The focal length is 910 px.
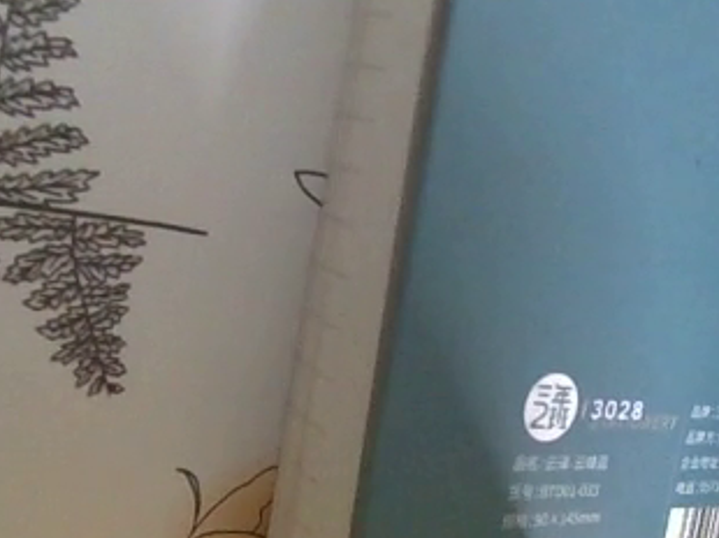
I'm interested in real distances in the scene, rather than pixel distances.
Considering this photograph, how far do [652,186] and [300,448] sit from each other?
0.147 ft

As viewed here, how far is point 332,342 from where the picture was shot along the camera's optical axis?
0.284 ft

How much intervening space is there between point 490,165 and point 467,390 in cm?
2.1

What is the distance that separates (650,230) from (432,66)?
0.03 m

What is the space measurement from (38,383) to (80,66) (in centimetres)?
2.6

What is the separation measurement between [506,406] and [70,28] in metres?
0.05

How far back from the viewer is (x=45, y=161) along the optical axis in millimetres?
73

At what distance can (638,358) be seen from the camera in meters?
0.10

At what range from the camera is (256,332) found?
0.09 meters

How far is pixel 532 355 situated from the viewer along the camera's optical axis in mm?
88

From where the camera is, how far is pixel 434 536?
0.08 meters

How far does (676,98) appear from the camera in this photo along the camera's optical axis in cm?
9.2

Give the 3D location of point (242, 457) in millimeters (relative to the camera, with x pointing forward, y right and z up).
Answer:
(91, -12, -19)

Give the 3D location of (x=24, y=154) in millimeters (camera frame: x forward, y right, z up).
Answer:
(72, -26, 9)

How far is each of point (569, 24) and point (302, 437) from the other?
0.05m

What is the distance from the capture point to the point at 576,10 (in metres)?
0.08

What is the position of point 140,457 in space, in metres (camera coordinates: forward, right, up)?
(0.083, -0.020, -0.017)

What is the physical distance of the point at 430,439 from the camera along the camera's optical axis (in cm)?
8.3
